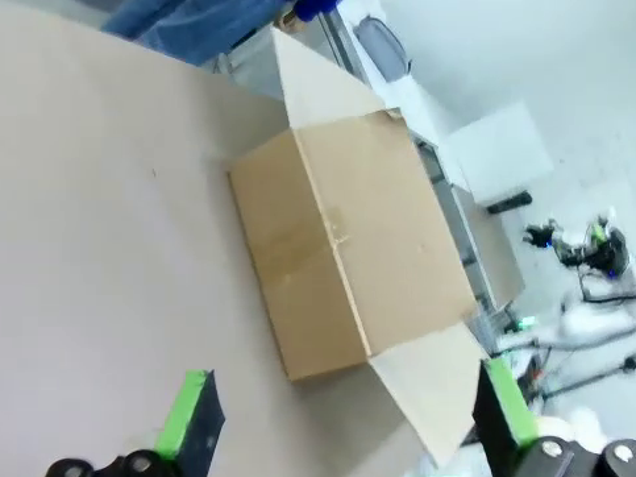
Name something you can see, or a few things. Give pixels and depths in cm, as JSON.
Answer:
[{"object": "box", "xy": [345, 241], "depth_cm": 46.9}]

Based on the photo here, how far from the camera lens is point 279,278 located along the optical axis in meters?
0.494

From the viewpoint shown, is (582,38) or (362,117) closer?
(362,117)

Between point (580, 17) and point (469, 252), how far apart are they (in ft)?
5.555

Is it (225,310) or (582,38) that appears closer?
(225,310)

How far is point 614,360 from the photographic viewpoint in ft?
7.905

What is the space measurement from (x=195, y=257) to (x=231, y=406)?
0.142 m

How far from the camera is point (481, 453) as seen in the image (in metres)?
0.896

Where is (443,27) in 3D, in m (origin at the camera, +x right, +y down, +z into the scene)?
(0.640, -1.072, 2.216)

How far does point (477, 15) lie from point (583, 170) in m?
1.412

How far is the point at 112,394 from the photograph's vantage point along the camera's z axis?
0.314 m

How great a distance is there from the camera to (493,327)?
1943mm

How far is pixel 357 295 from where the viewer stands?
1.500 ft

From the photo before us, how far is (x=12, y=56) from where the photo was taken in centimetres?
32.8

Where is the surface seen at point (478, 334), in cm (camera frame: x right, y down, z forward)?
(66.4, 39.6, 187.8)

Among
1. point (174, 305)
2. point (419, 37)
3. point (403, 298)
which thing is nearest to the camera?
point (174, 305)

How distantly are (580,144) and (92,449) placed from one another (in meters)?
3.356

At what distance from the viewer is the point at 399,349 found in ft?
1.665
